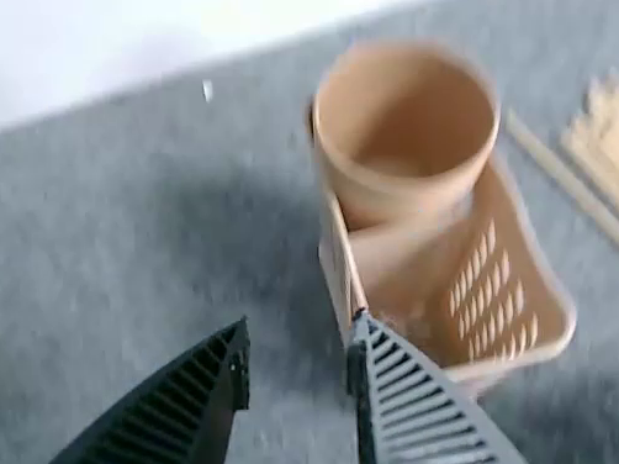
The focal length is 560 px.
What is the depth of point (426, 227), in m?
0.273
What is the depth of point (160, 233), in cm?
42.6
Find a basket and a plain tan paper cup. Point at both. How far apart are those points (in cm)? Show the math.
Basket: pixel (465, 285), depth: about 31.4 cm
Plain tan paper cup: pixel (405, 119), depth: about 29.1 cm
Offset across the image: about 9.6 cm
Depth offset = 31.4 - 29.1 = 2.3 cm
Distance = sqrt(offset across the image^2 + depth offset^2) = sqrt(9.6^2 + 2.3^2) = 9.9 cm
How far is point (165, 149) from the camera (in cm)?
47.1
